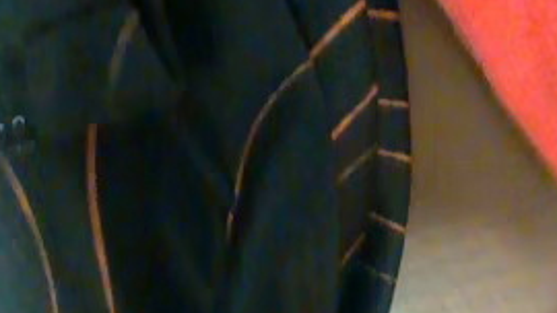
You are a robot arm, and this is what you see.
depth of the spot at pixel (244, 21) ... 96 mm
depth of the spot at pixel (250, 213) ... 98 mm
depth of the spot at pixel (277, 36) ... 96 mm
depth of the spot at pixel (104, 157) ... 98 mm
depth of the spot at pixel (120, 44) ... 96 mm
depth of the spot at pixel (256, 50) ... 96 mm
depth of the spot at pixel (203, 141) ... 99 mm
